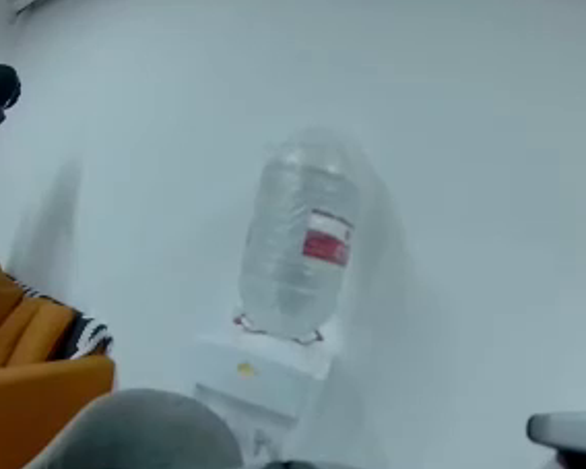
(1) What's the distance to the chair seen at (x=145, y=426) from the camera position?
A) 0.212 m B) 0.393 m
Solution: B)
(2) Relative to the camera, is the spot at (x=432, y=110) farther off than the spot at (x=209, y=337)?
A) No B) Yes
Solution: B)
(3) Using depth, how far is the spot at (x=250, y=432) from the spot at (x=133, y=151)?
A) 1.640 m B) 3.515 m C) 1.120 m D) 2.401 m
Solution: C)
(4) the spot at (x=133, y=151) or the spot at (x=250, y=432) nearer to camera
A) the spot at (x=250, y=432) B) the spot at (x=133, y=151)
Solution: A)
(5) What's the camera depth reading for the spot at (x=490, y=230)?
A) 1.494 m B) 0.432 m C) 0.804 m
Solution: C)
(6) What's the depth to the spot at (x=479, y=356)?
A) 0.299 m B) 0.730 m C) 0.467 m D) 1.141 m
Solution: B)
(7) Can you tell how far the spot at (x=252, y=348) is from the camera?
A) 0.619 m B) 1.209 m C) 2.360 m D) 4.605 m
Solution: A)
